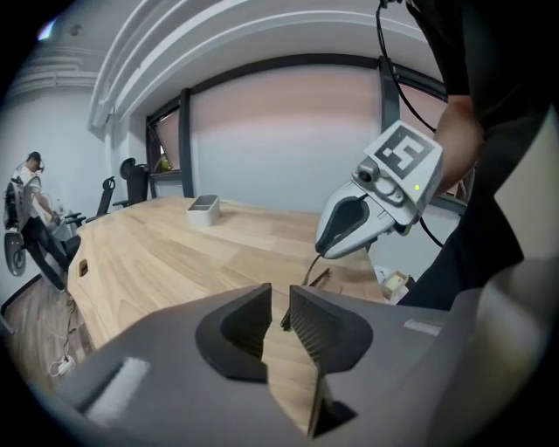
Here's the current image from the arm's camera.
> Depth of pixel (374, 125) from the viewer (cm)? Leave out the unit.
65.4
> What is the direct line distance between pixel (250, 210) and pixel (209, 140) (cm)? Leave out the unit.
101.2
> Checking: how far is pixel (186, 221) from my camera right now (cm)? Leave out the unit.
47.8
